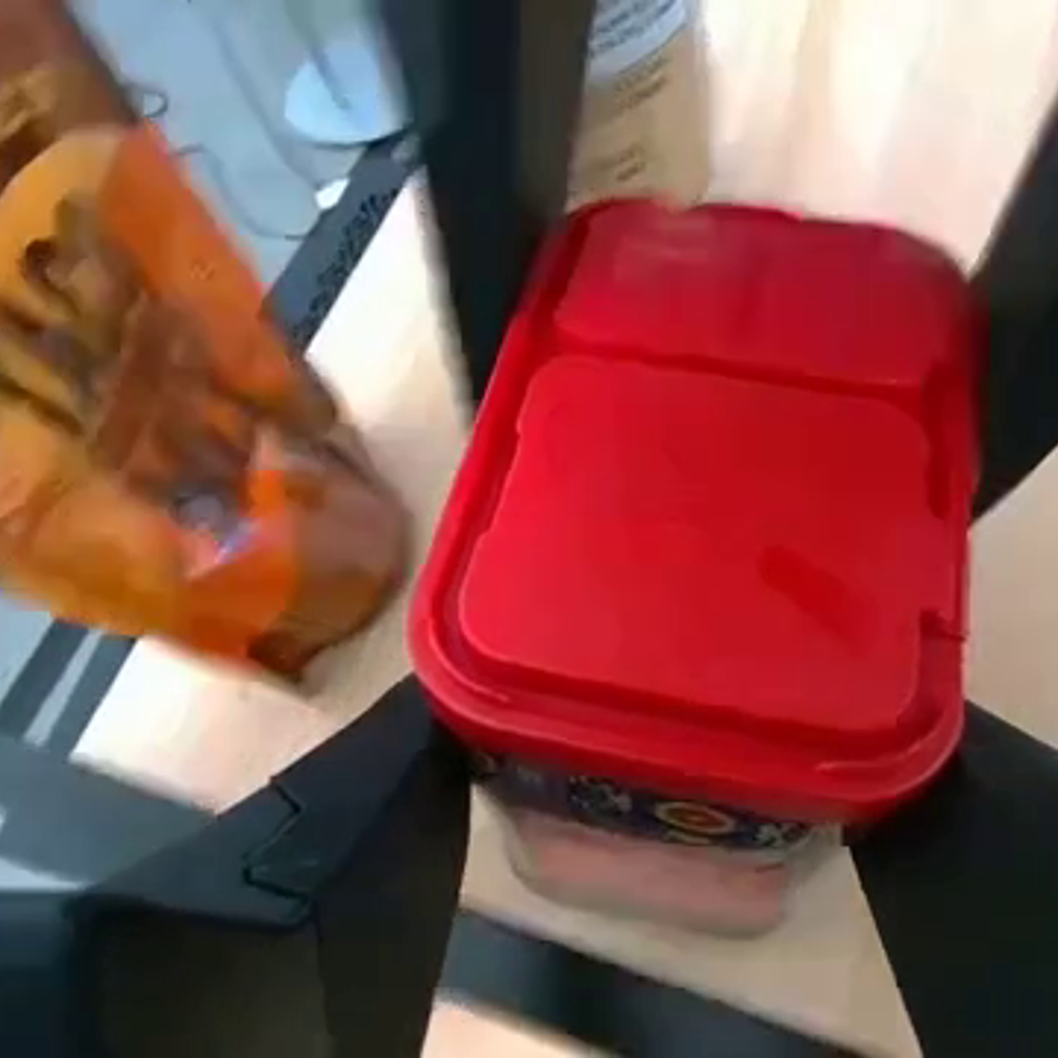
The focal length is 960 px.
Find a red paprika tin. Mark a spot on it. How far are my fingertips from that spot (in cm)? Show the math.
Where the fingertips would meet: at (663, 705), depth ≈ 11.0 cm
Red paprika tin: at (689, 612), depth ≈ 7.8 cm
Forward = object depth - fingertip depth = 7.8 - 11.0 = -3.2 cm
Right of the fingertips ≈ -0.1 cm
Down from the fingertips ≈ -1.3 cm
Straight-line distance = √(forward² + right² + down²) = √((-3.2)² + (-0.1)² + (-1.3)²) = 3.5 cm
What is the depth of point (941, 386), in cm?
8.7
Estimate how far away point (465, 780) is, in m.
0.091
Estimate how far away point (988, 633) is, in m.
0.145
